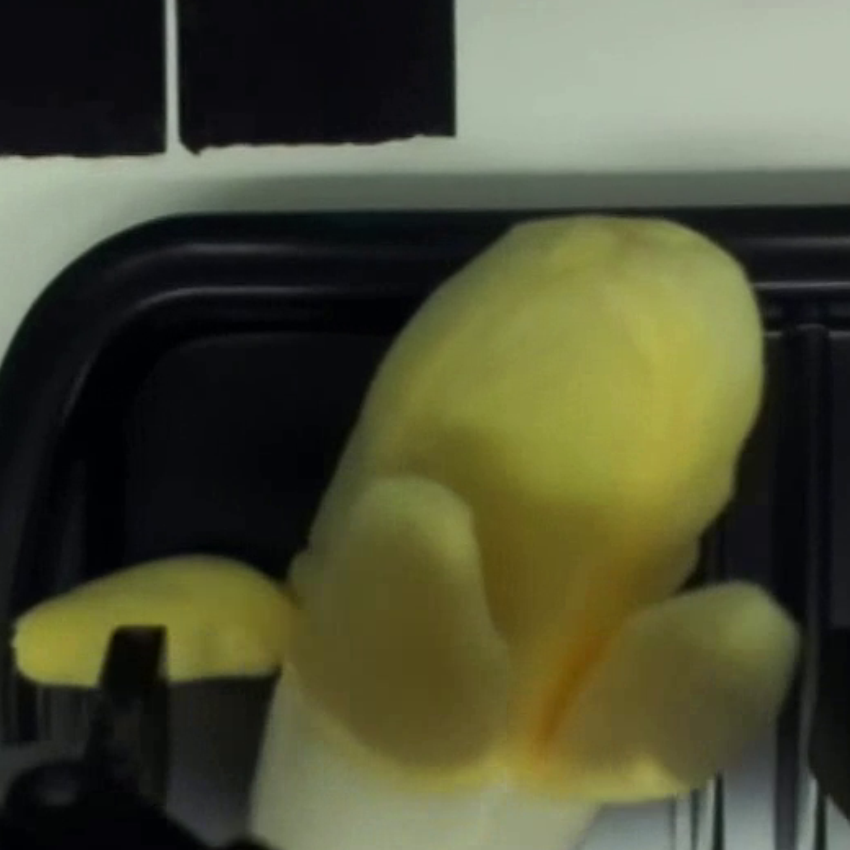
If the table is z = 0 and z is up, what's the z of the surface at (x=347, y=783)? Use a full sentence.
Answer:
Relative to the table, the height of the surface at (x=347, y=783) is 5.3 centimetres.
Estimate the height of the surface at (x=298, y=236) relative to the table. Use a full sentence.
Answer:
Measured up from the table, the surface at (x=298, y=236) is at 2.7 centimetres.
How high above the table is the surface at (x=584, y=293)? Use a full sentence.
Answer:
The surface at (x=584, y=293) is 6.6 centimetres above the table.
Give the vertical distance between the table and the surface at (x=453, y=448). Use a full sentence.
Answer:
Relative to the table, the height of the surface at (x=453, y=448) is 6.3 centimetres.
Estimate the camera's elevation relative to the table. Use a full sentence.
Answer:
The lens's height over the table is 21.9 centimetres.
